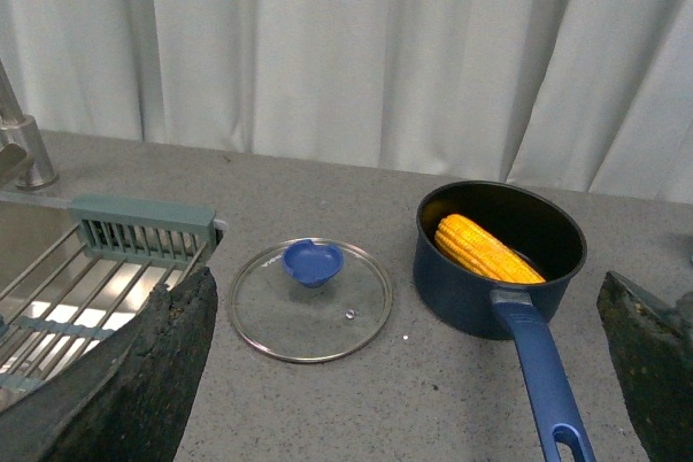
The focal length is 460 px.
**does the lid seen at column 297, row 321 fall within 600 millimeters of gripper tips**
Yes.

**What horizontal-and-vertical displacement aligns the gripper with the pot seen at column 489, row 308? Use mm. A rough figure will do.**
106 millimeters to the right and 225 millimeters down in the gripper frame.

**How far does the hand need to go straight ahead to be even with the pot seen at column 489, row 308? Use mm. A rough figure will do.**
232 millimeters or so.

